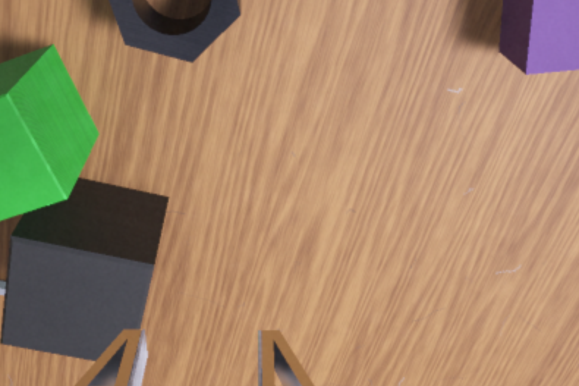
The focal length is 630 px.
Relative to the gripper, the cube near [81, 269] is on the left.
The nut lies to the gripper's left.
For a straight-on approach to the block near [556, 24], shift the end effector 10.3 centimetres to the right and 4.0 centimetres up.
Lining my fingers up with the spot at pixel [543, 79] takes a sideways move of 11.5 centimetres to the right.
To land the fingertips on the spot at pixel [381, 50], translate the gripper 5.5 centimetres to the right, 2.5 centimetres up and 12.3 centimetres forward.
